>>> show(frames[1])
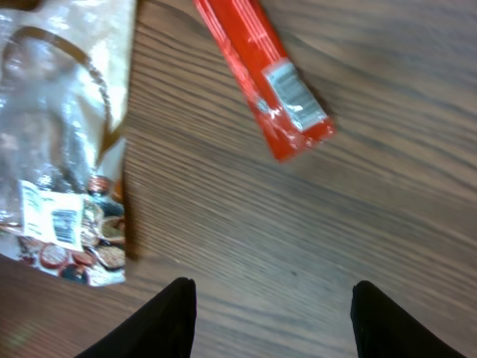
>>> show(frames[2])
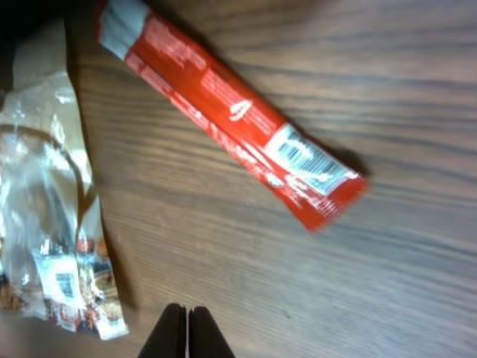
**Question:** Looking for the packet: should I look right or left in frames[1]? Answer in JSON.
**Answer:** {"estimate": "left"}

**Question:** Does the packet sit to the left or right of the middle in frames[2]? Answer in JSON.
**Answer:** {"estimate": "left"}

